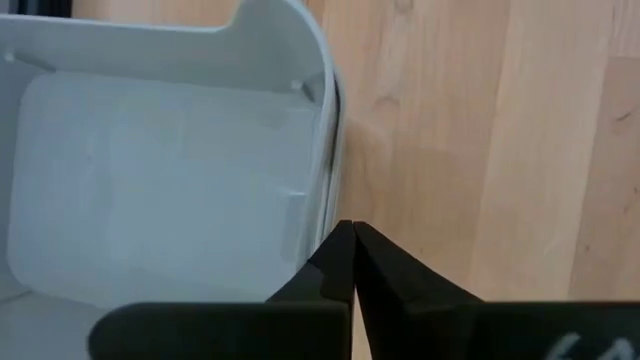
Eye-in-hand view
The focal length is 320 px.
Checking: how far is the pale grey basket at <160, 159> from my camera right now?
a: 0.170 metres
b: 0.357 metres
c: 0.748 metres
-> a: 0.170 metres
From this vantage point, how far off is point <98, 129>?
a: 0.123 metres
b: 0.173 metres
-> b: 0.173 metres
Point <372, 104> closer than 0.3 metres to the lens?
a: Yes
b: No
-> a: Yes
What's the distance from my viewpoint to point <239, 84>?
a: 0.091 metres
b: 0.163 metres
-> b: 0.163 metres
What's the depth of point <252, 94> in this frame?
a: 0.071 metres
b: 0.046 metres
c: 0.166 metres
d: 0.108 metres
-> c: 0.166 metres
